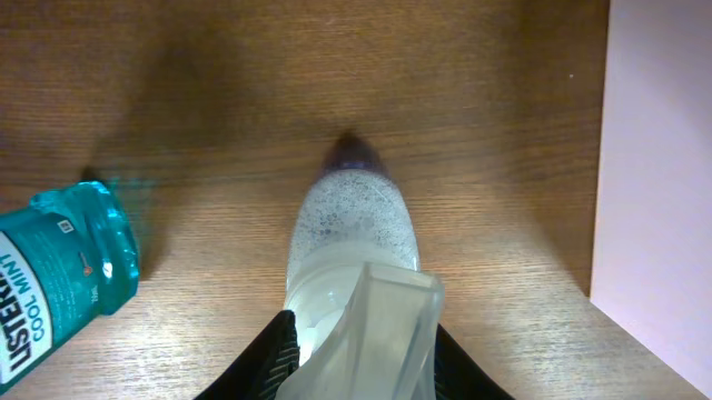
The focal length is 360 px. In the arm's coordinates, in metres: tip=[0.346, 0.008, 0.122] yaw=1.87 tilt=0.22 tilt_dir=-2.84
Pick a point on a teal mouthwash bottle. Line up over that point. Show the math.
Teal mouthwash bottle: at (70, 271)
Where the gripper would land: (354, 300)
Offset right in the picture ≈ -0.136 m
Offset up in the picture ≈ -0.019 m, after correcting for the viewing angle (in raw pixels, the point is above the landing spot)
Picture right, in the arm's axes = (cos(yaw), sin(yaw)) = (cos(1.87), sin(1.87)) = (-0.295, 0.956)
Picture up, in the arm's axes = (-sin(yaw), cos(yaw)) = (-0.956, -0.295)
Move = offset right × picture right + offset up × picture up = -0.136 × (-0.295, 0.956) + (-0.019) × (-0.956, -0.295) = (0.058, -0.124) m
Goal = tip + move = (0.346, 0.008) + (0.058, -0.124) = (0.404, -0.116) m
Distance to move = √(0.058² + (-0.124)²) = 0.137 m
Lined up before the move (within 0.02 m)? 0.137 ≥ 0.02, so no
